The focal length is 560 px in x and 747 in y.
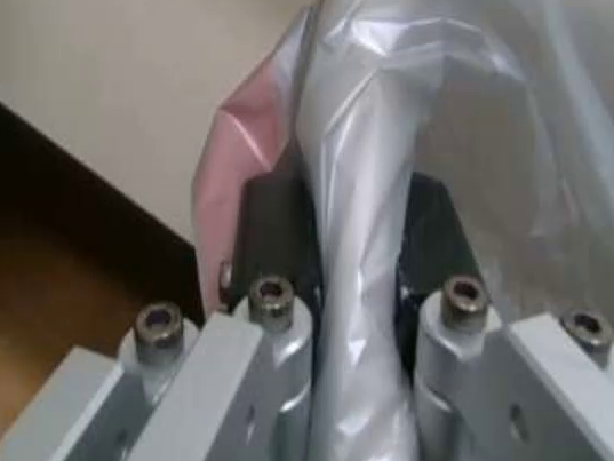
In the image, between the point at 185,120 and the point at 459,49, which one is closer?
the point at 459,49

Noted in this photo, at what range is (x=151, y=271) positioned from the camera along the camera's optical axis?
610mm

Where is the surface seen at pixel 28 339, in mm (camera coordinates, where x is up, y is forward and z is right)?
(-68, 472, -236)

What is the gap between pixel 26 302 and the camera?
1.609 ft

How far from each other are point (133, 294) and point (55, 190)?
12.3cm

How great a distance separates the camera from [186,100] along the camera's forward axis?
258 millimetres

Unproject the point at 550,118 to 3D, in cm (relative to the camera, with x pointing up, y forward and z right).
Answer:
(2.1, 13.7, 6.0)

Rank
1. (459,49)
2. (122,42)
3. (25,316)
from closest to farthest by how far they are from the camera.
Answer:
(459,49) → (122,42) → (25,316)

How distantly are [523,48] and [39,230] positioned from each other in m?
0.524

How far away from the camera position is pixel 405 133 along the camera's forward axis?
0.387 ft

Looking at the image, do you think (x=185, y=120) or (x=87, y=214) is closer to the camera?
(x=185, y=120)

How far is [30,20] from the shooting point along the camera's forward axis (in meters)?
0.246

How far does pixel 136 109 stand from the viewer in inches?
10.28

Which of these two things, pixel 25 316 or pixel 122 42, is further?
pixel 25 316

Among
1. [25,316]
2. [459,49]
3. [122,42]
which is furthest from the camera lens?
[25,316]

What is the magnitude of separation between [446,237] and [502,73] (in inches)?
1.52

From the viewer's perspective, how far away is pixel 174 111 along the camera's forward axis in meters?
0.261

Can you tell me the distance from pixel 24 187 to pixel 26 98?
0.343 metres

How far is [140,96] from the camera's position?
0.258 meters

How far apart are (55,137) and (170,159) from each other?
2.28 inches

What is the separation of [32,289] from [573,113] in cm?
48.6

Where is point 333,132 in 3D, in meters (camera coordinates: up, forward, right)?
(0.015, 0.115, 0.005)

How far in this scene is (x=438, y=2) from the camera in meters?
0.122
